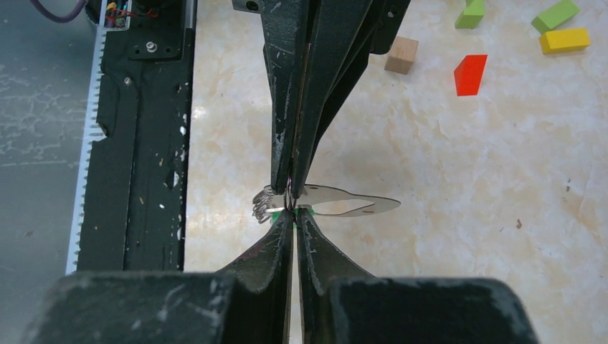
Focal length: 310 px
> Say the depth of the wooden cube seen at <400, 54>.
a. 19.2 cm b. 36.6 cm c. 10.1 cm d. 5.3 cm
b
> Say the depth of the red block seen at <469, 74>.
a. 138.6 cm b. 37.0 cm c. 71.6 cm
b
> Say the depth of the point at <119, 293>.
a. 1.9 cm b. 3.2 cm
b
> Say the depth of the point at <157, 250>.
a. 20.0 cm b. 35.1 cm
b
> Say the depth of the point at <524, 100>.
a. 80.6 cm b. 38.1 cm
b
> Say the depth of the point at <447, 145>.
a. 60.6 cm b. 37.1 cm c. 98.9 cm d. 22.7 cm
b
